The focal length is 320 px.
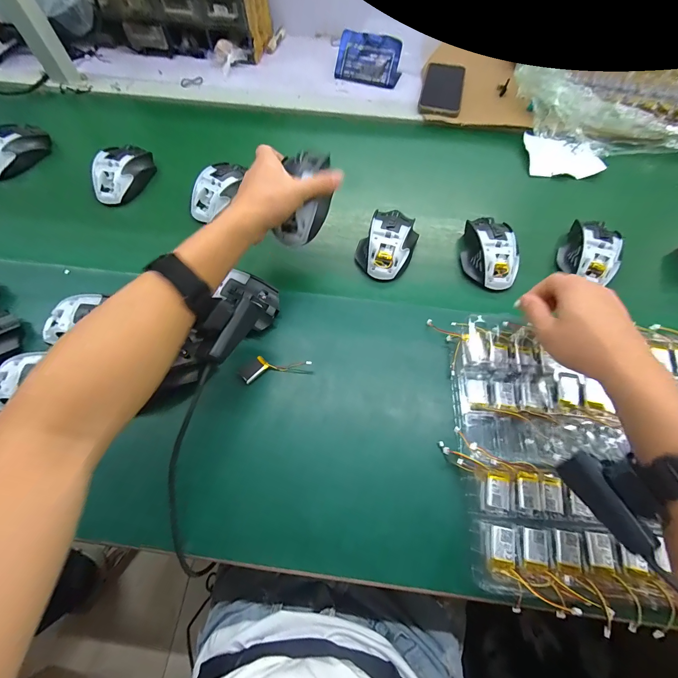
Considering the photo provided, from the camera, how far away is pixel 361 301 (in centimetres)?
42.9

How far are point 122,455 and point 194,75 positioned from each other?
739mm

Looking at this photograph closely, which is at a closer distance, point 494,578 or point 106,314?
point 106,314

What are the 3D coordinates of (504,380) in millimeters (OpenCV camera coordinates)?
(184, 46, 363)

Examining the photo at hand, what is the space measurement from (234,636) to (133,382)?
1.027ft

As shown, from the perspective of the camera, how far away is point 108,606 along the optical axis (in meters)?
0.88

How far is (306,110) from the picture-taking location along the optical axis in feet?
1.95

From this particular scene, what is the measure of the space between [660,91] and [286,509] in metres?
0.92

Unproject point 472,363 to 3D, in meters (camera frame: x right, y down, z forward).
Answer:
(0.154, 0.029, 0.374)

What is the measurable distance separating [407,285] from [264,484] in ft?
1.02

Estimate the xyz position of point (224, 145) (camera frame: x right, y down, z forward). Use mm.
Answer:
(-218, -368, 617)

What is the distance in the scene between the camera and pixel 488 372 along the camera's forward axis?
0.37 m

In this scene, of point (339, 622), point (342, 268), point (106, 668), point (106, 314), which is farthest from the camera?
point (106, 668)

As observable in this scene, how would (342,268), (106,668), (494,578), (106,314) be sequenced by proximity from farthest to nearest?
(106,668), (342,268), (494,578), (106,314)

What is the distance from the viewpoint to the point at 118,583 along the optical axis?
0.90 meters

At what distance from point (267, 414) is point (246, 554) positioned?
133 millimetres

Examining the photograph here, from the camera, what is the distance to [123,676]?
2.647 feet

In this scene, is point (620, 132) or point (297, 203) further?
point (620, 132)

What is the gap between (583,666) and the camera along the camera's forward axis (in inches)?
25.44

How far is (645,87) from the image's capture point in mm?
592

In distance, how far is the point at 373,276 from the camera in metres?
0.45

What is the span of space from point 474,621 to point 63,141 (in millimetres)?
1277
